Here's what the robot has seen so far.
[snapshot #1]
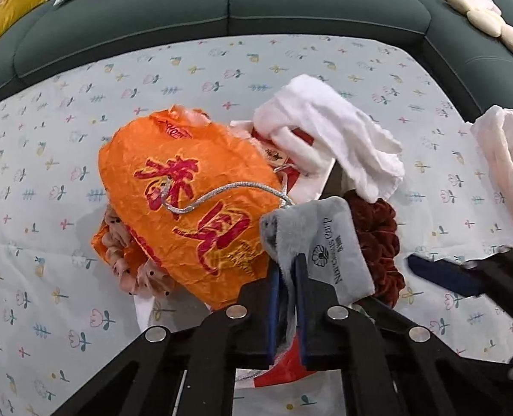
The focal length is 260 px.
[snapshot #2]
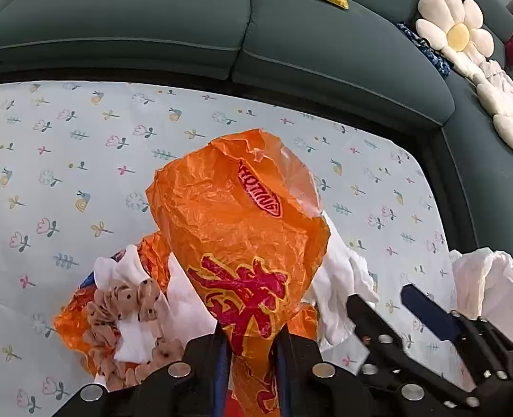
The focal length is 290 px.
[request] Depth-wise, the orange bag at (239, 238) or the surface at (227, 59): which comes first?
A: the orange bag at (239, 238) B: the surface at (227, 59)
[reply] A
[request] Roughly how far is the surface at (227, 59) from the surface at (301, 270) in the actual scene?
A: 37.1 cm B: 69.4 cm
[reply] B
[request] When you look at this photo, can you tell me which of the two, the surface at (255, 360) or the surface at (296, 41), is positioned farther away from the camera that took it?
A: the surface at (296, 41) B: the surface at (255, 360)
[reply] A
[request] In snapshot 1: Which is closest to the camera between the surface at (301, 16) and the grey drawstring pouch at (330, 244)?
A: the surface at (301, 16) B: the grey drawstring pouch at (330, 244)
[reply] B
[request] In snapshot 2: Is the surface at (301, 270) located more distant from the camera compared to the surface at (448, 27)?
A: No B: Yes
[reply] A
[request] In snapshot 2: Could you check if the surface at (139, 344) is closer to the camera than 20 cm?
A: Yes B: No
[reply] A
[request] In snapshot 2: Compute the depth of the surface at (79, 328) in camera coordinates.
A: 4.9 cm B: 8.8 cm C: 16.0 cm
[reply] C
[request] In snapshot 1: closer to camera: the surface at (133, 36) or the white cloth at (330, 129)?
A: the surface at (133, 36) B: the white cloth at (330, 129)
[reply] B
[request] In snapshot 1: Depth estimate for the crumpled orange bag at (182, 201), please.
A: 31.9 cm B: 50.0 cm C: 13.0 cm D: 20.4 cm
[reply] C
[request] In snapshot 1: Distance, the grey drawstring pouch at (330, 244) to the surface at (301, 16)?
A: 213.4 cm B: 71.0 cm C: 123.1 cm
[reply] B
